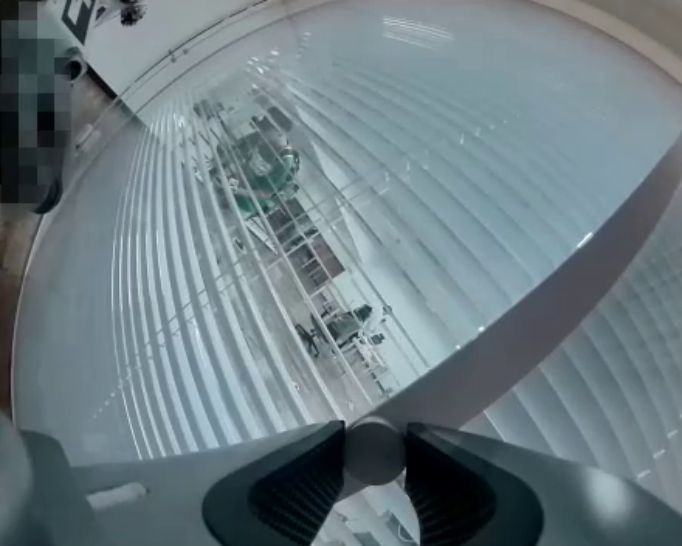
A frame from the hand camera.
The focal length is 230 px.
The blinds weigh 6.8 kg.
Q1. Quick check: how far is the spot at 383,309 from the spot at 420,435 (centimetres)? A rough figure will do.
A1. About 11 centimetres

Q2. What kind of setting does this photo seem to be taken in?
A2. It seems to be indoors, in a room that looks like an office or a lab.

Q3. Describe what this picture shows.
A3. A tilted wide-angle view shows pale slatted blinds with a room containing chairs and furniture visible between the slats, and a gripper's dark ribbed fingers at the bottom.

Q4. which one is more distant the spot at 541,151 or the point located at 371,450
A4. The spot at 541,151

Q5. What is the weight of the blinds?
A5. 6.8 kg

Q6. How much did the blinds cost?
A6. I can't tell what the blinds cost from a photo.

Q7. Which is the more faraway one, the spot at 383,309 or the spot at 420,435?
A7. The spot at 383,309

